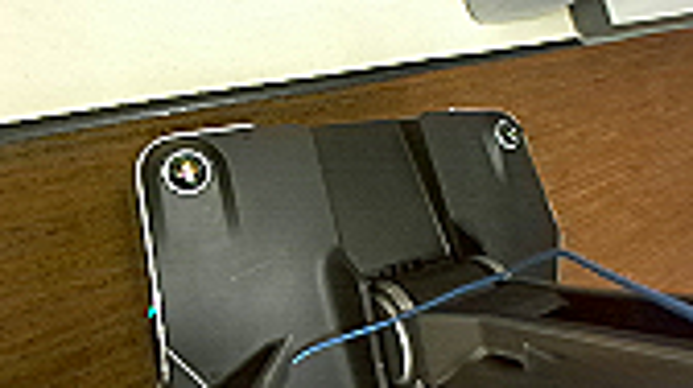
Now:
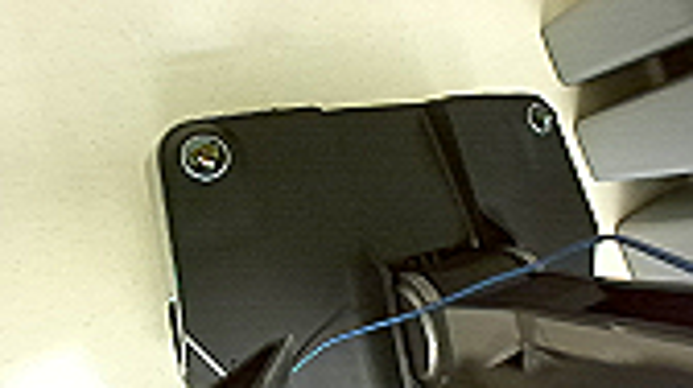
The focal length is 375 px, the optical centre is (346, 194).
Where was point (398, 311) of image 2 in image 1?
[374, 319]
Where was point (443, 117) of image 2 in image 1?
[418, 133]
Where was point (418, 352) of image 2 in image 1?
[394, 359]
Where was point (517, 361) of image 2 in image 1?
[484, 365]
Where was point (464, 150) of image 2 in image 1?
[436, 165]
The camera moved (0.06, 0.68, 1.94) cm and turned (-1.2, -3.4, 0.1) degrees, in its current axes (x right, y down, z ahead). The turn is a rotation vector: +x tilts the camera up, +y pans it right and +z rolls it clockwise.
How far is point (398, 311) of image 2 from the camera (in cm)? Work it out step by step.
Match in image 1: (374, 319)
Lens distortion: small
Without the rotation = (374, 319) rotated by (1.2, 3.4, -0.1) degrees = (396, 311)
Disparity in x = 396 - 398 = -2 px, too small to triangulate
Estimated depth ~ 41.6 cm
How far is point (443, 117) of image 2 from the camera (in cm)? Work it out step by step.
Match in image 1: (418, 133)
Lens distortion: small
Without the rotation = (418, 133) rotated by (1.2, 3.4, -0.1) degrees = (442, 124)
Disparity in y = 124 - 117 = 7 px, too small to triangulate
Estimated depth ~ 58.5 cm
